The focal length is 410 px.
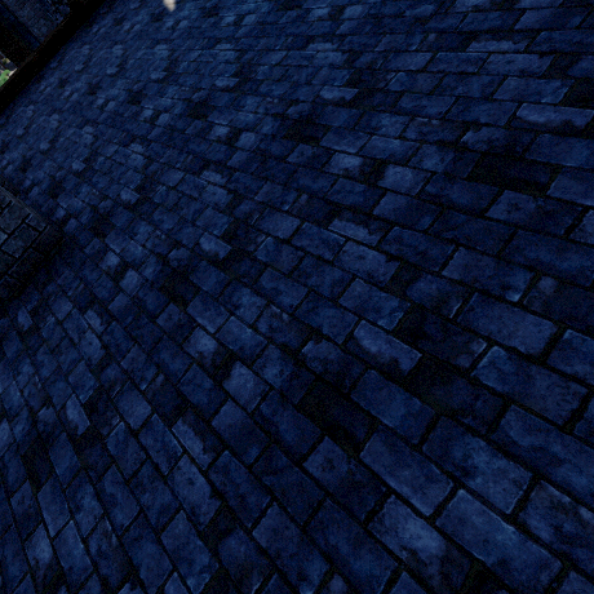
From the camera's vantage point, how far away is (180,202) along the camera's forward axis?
3.41 meters

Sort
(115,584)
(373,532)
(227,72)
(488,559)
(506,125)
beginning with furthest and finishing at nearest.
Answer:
(227,72)
(506,125)
(115,584)
(373,532)
(488,559)

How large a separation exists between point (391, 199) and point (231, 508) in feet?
6.07

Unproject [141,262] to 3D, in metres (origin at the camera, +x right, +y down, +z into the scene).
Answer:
(-1.26, -0.28, 3.24)

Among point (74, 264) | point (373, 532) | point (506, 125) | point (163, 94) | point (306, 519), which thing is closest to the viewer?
point (373, 532)

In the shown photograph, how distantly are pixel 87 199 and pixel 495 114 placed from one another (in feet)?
12.5

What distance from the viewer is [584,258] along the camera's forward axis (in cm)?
184

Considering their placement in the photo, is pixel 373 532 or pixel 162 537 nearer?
pixel 373 532

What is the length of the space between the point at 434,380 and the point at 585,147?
1343 mm

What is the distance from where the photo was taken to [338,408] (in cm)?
197

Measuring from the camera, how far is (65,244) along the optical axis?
3.97 metres

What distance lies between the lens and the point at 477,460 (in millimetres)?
1640

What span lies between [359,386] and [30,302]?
3.34 meters

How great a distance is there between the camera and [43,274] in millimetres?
3874

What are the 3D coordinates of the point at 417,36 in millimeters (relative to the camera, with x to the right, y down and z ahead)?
(861, -1888, 3070)

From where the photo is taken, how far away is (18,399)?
10.1 ft

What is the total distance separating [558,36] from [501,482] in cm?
247

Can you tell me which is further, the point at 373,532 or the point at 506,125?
the point at 506,125

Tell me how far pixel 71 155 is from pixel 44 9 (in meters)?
14.2

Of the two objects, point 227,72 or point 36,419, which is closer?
point 36,419

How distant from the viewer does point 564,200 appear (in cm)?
200

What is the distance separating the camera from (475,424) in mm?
1702

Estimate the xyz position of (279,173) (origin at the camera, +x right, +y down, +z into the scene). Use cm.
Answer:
(-14, -90, 301)
